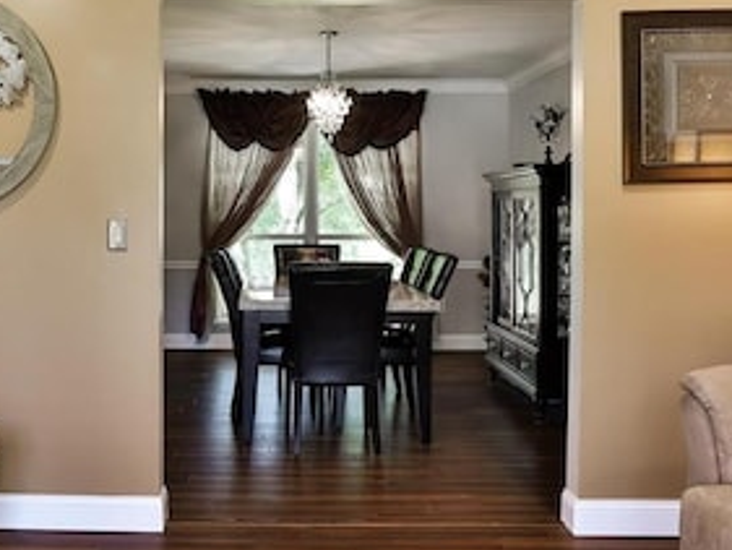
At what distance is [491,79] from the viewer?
6694 millimetres

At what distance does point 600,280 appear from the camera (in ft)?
10.2

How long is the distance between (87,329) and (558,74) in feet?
13.3

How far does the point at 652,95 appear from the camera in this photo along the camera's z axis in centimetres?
306

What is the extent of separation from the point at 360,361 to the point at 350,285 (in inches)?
16.4

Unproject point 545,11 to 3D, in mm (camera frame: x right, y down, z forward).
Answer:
(967, -1453, 4378)

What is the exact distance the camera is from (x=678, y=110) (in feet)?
10.1

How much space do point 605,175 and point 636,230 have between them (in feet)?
0.78

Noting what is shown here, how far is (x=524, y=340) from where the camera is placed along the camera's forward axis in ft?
16.9

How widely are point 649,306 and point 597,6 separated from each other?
115cm

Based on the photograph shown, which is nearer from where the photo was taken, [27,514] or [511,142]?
[27,514]

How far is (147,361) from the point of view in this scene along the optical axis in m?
2.98

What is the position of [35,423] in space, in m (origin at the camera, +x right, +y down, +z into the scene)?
(-1.28, 0.57, 2.95)

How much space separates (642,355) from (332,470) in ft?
4.80

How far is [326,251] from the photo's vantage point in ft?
19.3

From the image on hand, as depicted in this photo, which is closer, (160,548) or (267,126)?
(160,548)

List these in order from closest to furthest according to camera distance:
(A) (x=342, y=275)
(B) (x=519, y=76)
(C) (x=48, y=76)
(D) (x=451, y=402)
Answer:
(C) (x=48, y=76)
(A) (x=342, y=275)
(D) (x=451, y=402)
(B) (x=519, y=76)

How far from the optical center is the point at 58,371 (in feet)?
9.68

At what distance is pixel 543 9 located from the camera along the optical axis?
4.28 meters

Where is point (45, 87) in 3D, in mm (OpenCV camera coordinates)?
(-1207, -707, 2804)

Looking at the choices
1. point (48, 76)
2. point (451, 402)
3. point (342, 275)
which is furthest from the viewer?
point (451, 402)

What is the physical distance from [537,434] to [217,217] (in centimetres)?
339

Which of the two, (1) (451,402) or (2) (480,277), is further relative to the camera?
(2) (480,277)
